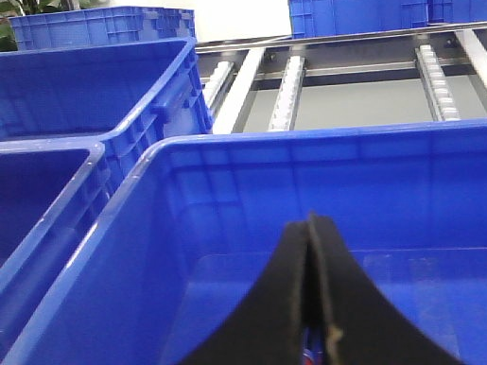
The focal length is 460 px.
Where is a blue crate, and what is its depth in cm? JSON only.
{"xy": [385, 5], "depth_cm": 145.4}
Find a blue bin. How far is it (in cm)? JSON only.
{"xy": [63, 171], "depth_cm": 51.1}
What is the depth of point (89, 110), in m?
0.858
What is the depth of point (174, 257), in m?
0.496
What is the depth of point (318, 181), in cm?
48.8
